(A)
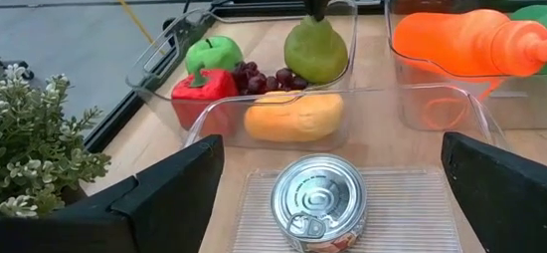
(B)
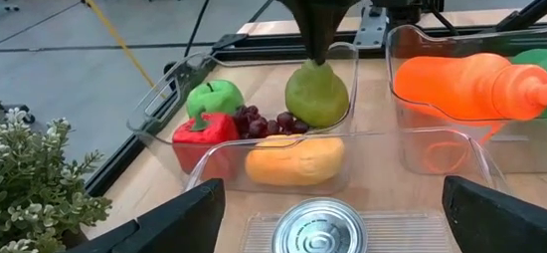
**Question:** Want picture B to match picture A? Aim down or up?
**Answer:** Down.

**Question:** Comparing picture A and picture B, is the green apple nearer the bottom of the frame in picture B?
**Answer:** Yes.

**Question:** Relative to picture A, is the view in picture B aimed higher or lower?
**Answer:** Higher.

